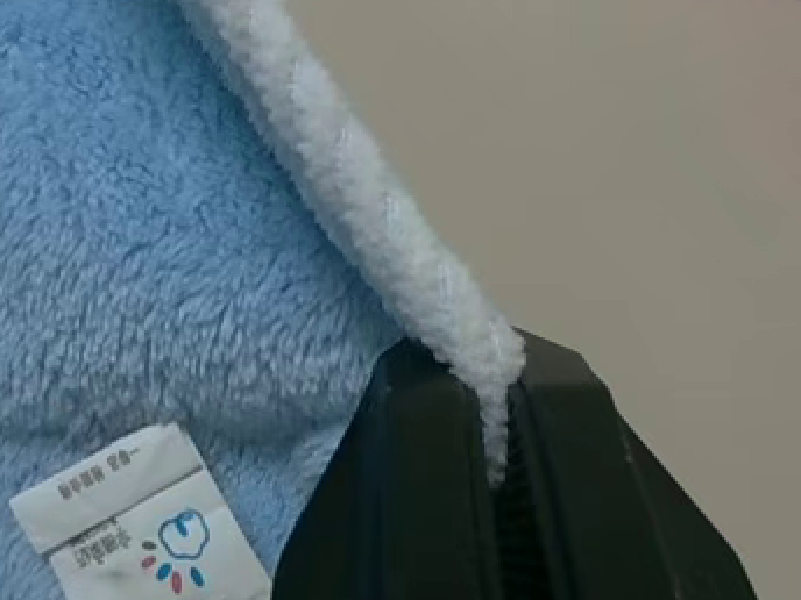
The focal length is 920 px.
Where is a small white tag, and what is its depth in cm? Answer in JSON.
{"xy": [136, 531], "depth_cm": 9.9}
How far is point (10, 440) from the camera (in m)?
0.10
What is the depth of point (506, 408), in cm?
7.7
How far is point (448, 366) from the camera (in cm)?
7.9
